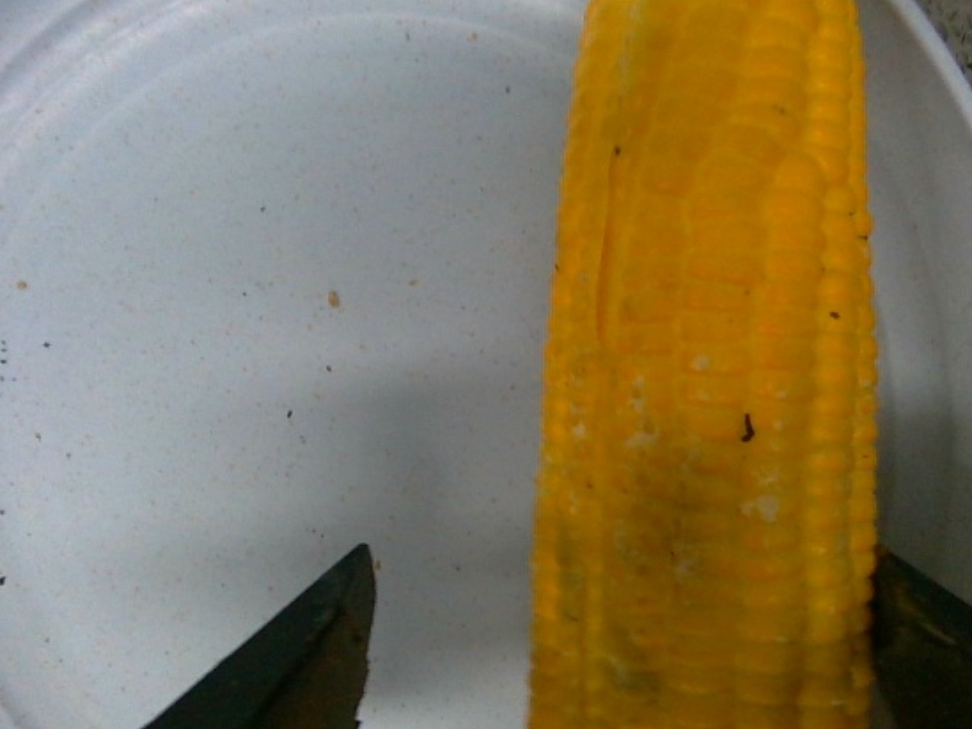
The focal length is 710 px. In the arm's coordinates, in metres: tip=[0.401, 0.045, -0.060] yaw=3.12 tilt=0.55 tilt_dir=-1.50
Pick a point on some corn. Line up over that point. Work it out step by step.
Corn: at (699, 680)
Going straight down, the gripper lands at: (600, 562)
Offset right in the picture ≈ 0.012 m
Offset up in the picture ≈ -0.012 m
Picture right, in the arm's axes = (cos(yaw), sin(yaw)) = (cos(3.12), sin(3.12)) = (-1.000, 0.022)
Picture up, in the arm's axes = (-sin(yaw), cos(yaw)) = (-0.022, -1.000)
Move = offset right × picture right + offset up × picture up = 0.012 × (-1.000, 0.022) + (-0.012) × (-0.022, -1.000) = (-0.012, 0.012) m
Goal = tip + move = (0.401, 0.045) + (-0.012, 0.012) = (0.389, 0.057) m
Length of the move = √((-0.012)² + 0.012²) = 0.017 m
Already lined up (within 0.02 m)? 0.017 < 0.02, so yes
